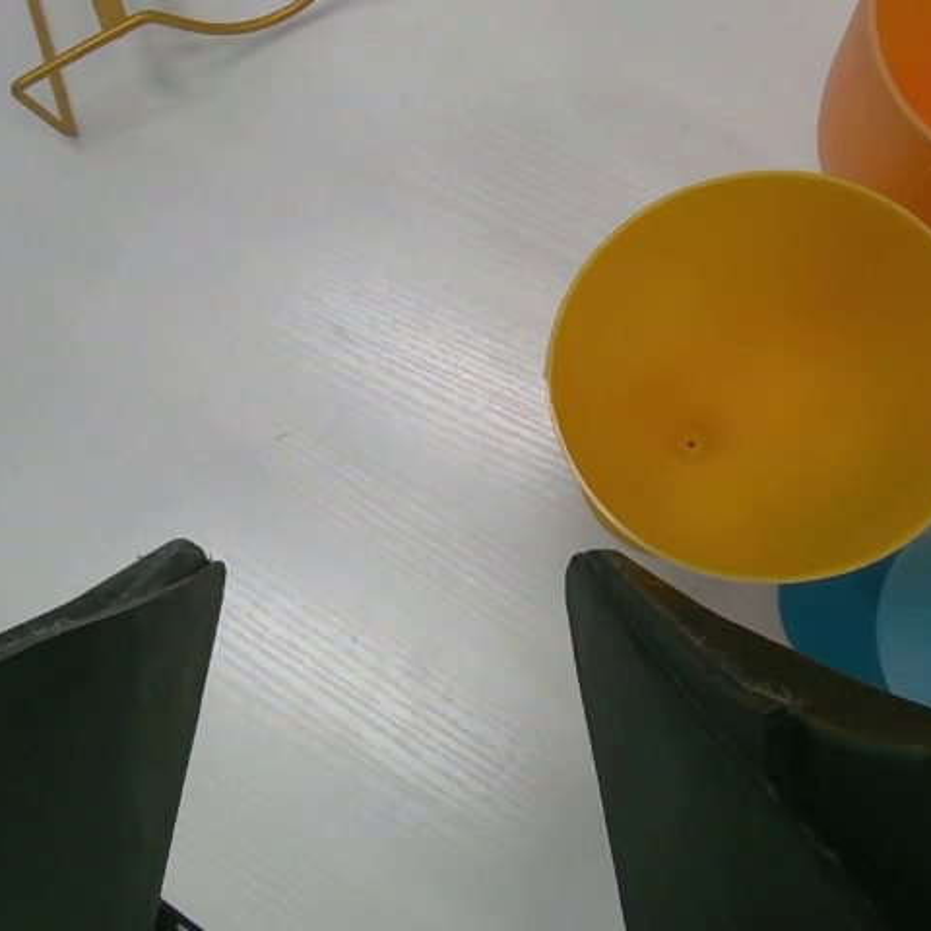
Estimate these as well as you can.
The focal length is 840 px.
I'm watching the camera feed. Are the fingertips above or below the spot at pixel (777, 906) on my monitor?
above
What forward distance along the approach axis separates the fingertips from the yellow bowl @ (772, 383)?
about 2.8 in
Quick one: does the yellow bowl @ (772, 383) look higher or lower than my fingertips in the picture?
higher
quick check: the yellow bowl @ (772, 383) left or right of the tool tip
right
